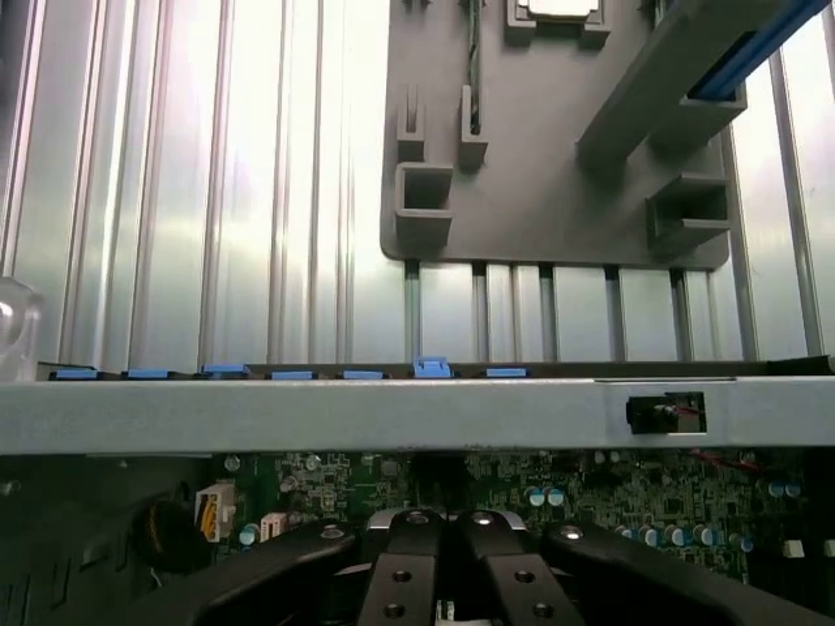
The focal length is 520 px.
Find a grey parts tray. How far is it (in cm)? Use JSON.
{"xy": [505, 192], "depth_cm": 30.7}
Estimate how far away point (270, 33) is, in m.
0.326
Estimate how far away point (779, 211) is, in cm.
31.6
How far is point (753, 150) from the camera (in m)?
0.323
